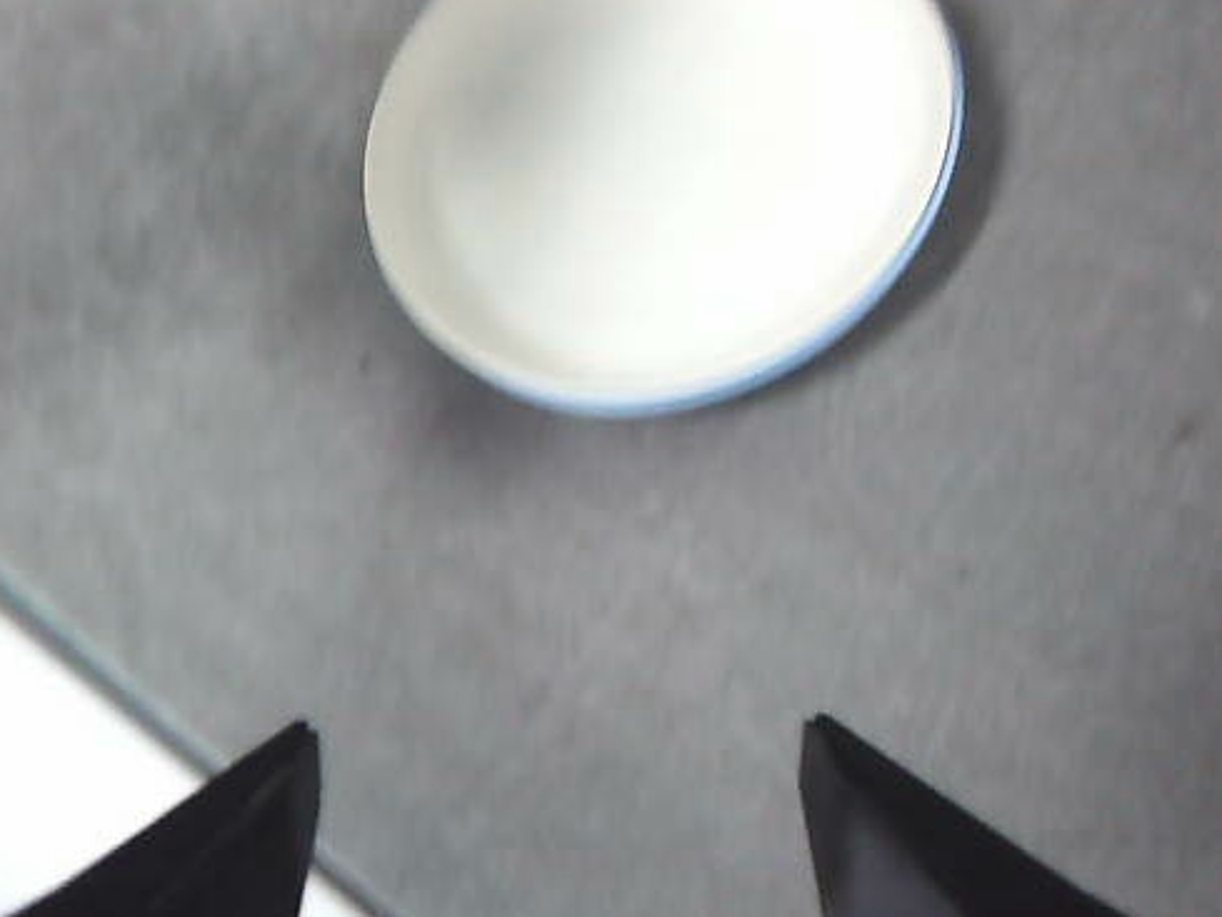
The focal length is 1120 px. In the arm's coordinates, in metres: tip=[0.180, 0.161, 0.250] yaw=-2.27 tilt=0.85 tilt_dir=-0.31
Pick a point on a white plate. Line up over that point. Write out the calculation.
White plate: pixel (665, 128)
Spot straight below the gripper: (872, 886)
Gap right in the picture ≈ -0.045 m
Gap up in the picture ≈ 0.262 m
Picture right, in the arm's axes = (cos(yaw), sin(yaw)) = (cos(-2.27), sin(-2.27)) = (-0.644, -0.765)
Picture up, in the arm's axes = (-sin(yaw), cos(yaw)) = (0.765, -0.644)
Move = gap right × picture right + gap up × picture up = -0.045 × (-0.644, -0.765) + 0.262 × (0.765, -0.644) = (0.229, -0.134) m
Target = tip + move = (0.180, 0.161) + (0.229, -0.134) = (0.409, 0.027) m
Distance to move = √(0.229² + (-0.134)²) = 0.265 m
Lined up to begin with (within 0.02 m)? 0.265 ≥ 0.02, so no
